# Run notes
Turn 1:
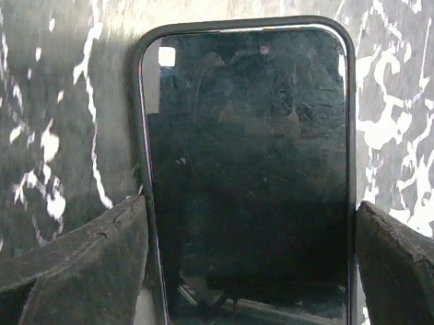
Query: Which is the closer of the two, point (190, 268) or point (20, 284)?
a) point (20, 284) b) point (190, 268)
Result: a
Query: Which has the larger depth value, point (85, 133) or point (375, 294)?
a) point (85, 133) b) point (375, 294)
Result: a
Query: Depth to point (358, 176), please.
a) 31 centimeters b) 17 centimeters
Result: b
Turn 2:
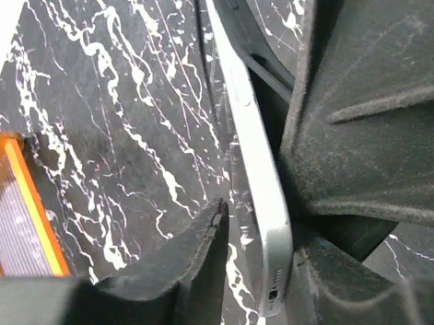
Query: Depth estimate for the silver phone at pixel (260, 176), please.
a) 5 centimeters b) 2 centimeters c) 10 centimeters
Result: c
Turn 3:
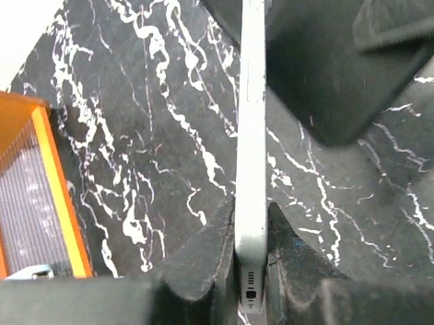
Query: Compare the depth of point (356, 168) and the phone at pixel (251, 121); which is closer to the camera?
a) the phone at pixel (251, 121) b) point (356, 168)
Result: a
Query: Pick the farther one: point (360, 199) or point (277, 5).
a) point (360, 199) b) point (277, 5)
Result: a
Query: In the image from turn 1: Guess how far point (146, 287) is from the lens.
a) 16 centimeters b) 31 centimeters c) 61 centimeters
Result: a
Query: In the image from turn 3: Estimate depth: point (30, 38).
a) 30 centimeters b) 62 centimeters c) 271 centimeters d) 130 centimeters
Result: b
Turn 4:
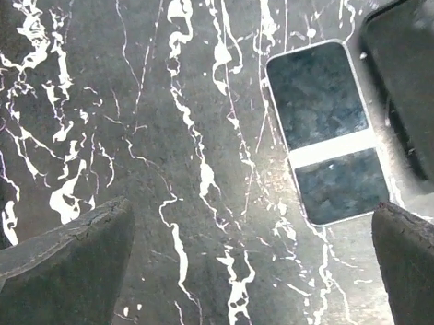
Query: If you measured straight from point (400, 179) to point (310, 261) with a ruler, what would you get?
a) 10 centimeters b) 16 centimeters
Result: a
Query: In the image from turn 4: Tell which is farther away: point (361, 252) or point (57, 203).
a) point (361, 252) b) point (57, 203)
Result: b
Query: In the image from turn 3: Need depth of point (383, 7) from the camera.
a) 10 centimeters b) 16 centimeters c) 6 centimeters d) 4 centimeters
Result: b
